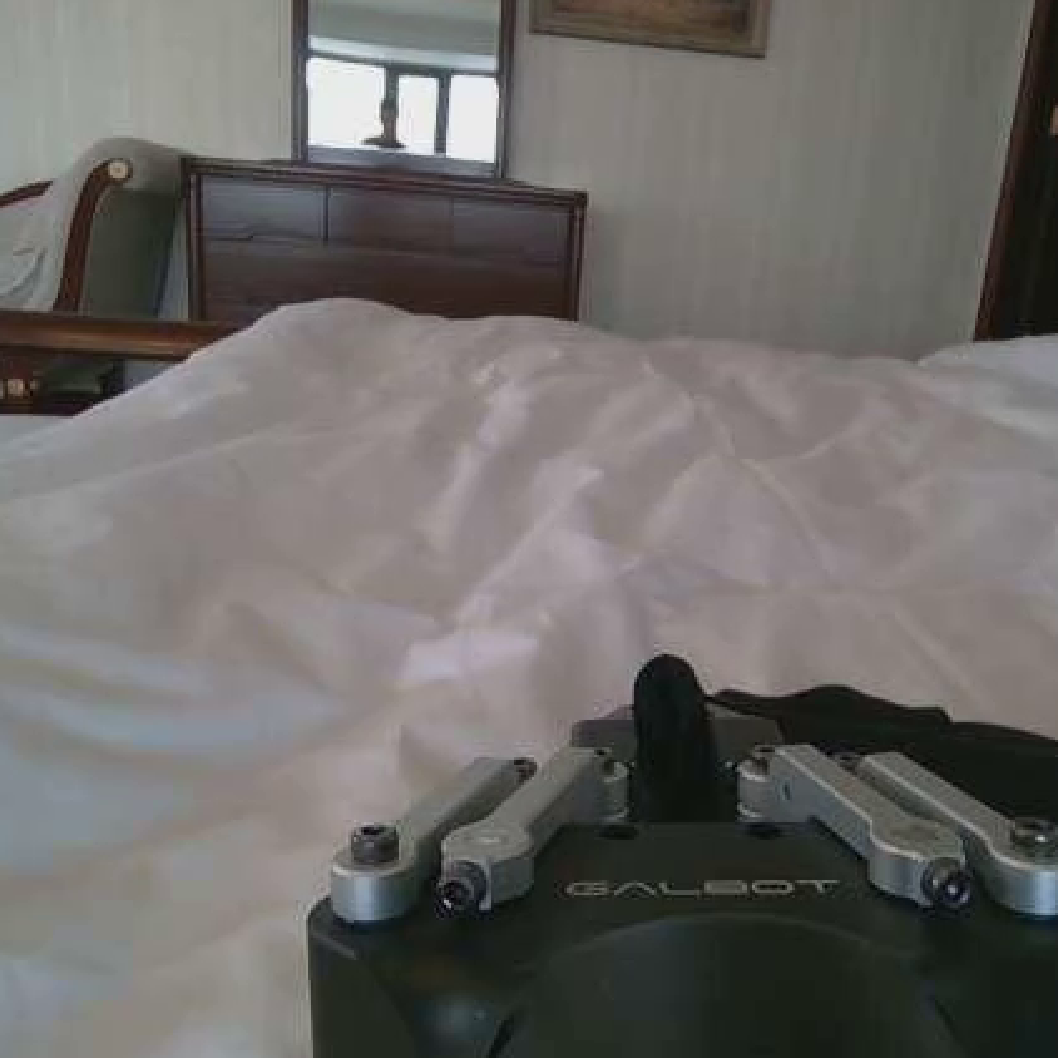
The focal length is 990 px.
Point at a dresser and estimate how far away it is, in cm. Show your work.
Location: (282, 234)
Edges: (190, 239), (580, 260)
Apparent size = sqrt((580 - 190)^2 + (260 - 239)^2) = 391 px
Actual size: about 113.3 cm
Distance from the camera = focal length * actual size / apparent size = 990 * 113.3 / 391 = 286.9 cm
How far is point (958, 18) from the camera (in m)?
3.447
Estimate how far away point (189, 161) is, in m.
2.789
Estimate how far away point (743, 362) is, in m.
1.268
